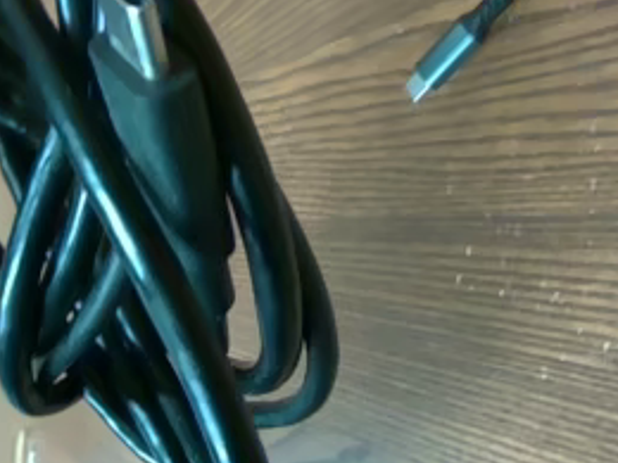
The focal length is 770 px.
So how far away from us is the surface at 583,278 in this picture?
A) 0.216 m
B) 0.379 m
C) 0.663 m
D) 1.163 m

A

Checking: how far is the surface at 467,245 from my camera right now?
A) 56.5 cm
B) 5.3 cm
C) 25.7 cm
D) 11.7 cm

C

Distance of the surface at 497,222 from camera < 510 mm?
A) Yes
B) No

A

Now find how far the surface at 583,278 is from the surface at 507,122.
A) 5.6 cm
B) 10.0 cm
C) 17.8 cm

A

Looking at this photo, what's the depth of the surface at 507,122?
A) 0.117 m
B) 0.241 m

B

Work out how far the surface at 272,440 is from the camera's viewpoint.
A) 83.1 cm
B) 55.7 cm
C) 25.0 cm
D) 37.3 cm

D

